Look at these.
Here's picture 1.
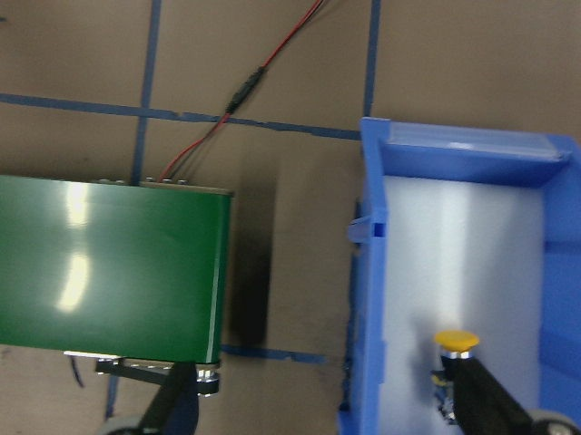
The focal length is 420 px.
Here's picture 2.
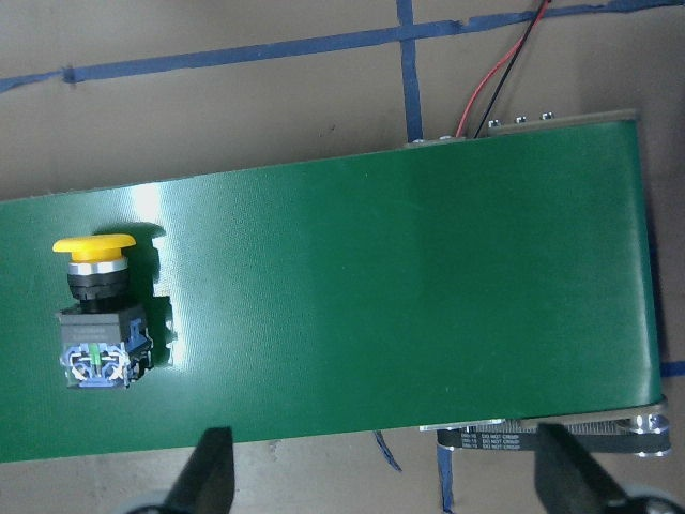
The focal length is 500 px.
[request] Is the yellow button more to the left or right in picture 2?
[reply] Left.
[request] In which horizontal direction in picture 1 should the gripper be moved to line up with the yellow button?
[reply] Right.
